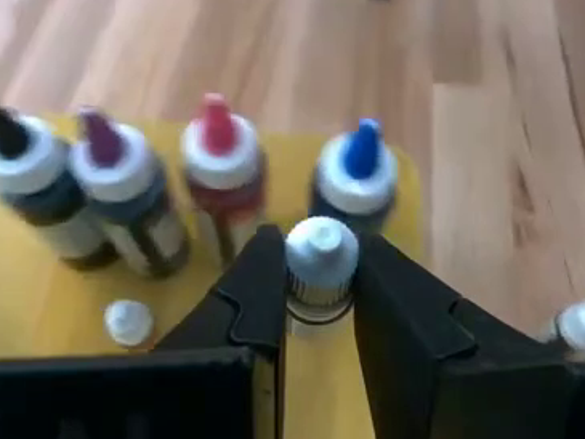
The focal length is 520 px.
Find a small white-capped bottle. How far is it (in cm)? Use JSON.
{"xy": [125, 321], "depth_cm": 21.1}
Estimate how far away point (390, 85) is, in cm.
33.2
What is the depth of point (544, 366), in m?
0.043
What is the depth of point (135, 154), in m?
0.190
